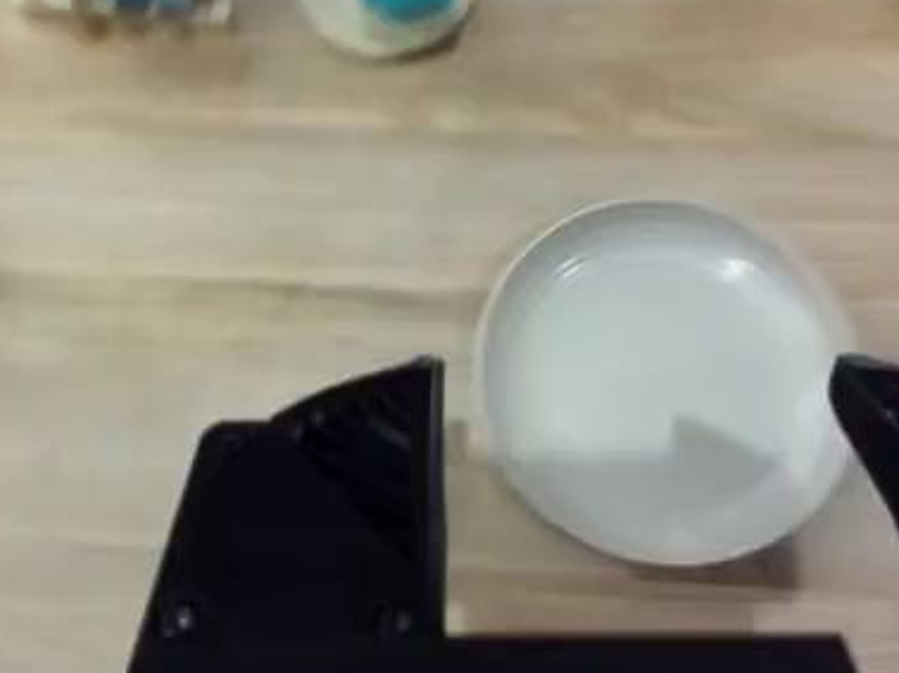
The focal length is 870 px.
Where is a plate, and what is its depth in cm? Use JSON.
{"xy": [664, 338], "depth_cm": 43.5}
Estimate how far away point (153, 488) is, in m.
0.43
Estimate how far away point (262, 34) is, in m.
0.50
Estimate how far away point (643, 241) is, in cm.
44.9
